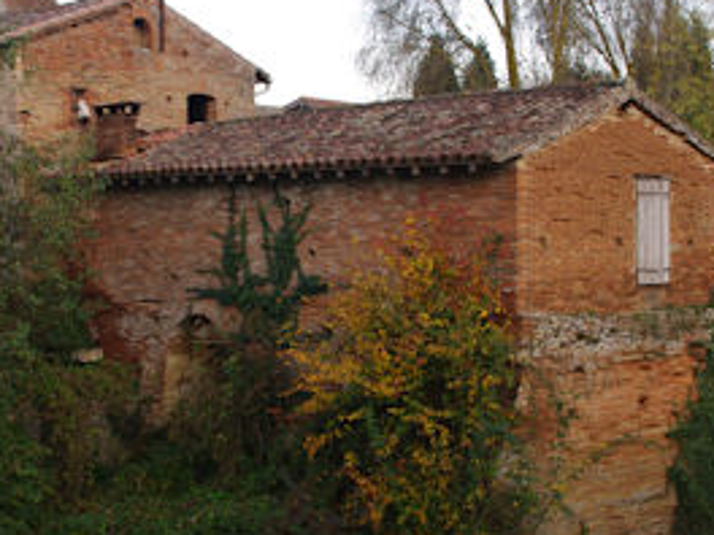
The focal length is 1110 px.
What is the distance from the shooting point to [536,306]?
12.3m

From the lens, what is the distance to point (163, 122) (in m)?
19.1

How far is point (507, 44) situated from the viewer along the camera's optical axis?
86.3 ft

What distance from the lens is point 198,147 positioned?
15.5 metres

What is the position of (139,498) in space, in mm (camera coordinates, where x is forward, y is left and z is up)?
(13588, 2714, -2882)

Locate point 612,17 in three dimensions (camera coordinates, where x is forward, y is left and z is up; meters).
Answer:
(26.55, -5.99, 5.87)

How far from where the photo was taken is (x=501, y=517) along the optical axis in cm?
1158

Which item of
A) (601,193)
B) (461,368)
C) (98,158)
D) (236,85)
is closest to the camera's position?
(461,368)

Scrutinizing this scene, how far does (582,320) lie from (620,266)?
3.55 ft

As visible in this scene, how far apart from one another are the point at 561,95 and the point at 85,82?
25.9ft

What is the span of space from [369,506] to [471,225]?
332cm

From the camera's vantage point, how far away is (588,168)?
1302 cm

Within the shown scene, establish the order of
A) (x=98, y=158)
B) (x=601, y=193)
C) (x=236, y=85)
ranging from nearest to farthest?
(x=601, y=193), (x=98, y=158), (x=236, y=85)

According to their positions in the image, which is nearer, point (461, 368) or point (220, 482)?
point (461, 368)

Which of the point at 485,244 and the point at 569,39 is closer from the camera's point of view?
the point at 485,244

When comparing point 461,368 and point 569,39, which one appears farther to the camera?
point 569,39

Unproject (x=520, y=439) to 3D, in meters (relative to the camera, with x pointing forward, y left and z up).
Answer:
(12.13, -1.78, -1.88)

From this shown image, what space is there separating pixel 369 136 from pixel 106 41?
6234mm

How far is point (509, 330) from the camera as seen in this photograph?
12.1 meters

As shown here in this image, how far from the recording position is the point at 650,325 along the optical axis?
13.7m

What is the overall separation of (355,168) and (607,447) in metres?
4.46

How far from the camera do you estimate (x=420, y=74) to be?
27.4 meters

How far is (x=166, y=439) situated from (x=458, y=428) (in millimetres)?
5185
